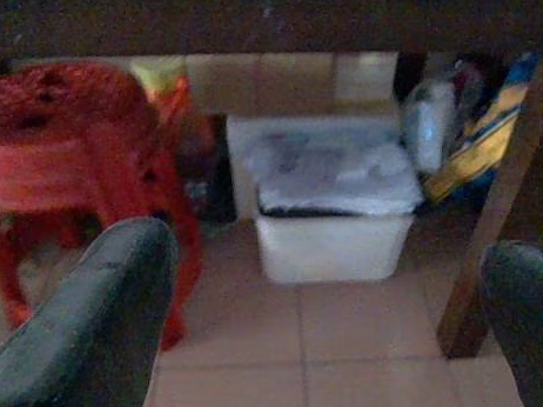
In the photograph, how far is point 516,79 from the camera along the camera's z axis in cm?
83.7

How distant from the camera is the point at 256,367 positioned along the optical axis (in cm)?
89.3

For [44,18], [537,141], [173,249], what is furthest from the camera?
[537,141]

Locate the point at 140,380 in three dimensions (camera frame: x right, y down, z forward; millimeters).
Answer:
(-22, 30, 81)

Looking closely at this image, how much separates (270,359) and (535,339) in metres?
0.870

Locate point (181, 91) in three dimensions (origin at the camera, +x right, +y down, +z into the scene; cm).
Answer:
(-19.3, -24.1, 104.7)

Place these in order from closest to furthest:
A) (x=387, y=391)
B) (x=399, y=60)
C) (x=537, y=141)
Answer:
(x=537, y=141), (x=387, y=391), (x=399, y=60)

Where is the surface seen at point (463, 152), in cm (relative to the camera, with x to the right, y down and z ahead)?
(37.9, -10.1, 92.2)

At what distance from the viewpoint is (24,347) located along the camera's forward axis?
6.2 centimetres

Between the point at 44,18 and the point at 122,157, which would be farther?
the point at 122,157

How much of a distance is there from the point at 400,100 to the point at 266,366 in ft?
2.107

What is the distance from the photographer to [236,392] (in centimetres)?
86.0

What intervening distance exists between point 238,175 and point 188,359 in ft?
1.358

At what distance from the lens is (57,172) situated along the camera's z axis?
2.205 ft

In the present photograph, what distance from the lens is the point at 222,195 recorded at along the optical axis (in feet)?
3.807

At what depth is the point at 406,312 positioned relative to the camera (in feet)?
3.154

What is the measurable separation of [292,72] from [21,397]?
0.958m

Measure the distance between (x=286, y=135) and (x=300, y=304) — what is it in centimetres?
35.3

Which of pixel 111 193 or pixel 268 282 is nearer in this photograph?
pixel 111 193

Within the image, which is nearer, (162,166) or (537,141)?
(537,141)

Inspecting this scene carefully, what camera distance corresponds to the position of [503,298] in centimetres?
9.0

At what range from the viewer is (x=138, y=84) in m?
0.799

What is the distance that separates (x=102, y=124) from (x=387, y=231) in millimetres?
533
